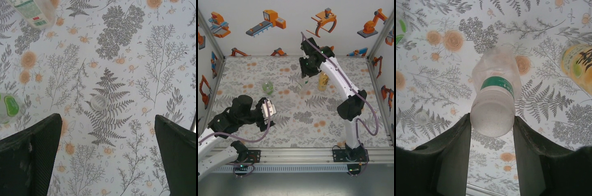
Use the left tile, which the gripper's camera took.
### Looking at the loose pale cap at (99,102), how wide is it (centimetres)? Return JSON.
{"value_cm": 3.6}

